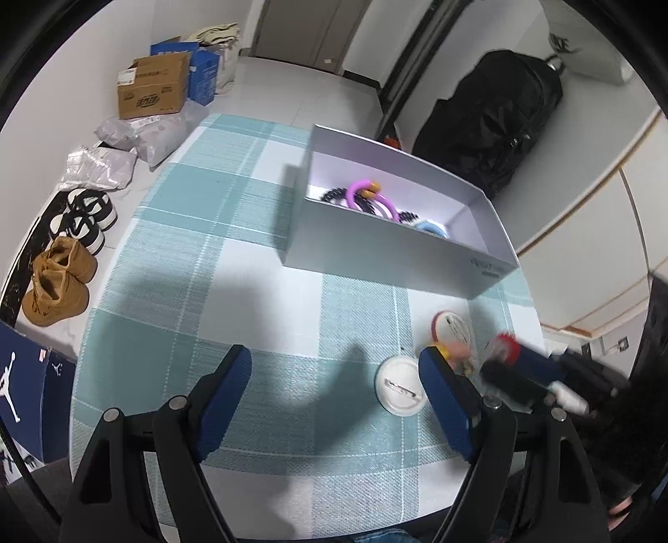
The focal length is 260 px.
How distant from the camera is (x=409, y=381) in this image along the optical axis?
0.159 metres

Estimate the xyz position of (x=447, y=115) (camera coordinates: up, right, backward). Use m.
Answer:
(0.395, 0.266, -0.459)

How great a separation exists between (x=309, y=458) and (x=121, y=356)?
0.399 feet

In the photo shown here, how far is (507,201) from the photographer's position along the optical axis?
0.465 metres

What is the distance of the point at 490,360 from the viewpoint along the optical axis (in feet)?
0.412

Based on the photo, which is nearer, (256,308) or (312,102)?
(256,308)

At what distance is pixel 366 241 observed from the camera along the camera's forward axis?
0.152 m

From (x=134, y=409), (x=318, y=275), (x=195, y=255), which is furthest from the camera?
(x=318, y=275)

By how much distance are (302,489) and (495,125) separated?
0.580 meters

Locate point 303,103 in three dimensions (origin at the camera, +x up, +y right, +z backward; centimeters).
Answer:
(103.5, -16.9, -120.1)

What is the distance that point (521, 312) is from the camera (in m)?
0.246

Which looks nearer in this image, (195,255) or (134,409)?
(134,409)

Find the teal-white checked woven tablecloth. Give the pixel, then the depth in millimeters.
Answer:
(234,267), 161 millimeters

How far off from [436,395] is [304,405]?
79 millimetres

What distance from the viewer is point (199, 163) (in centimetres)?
19.3

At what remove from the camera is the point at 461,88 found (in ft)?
1.334

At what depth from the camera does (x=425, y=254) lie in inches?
6.37

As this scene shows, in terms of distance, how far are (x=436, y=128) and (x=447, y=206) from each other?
0.409 metres
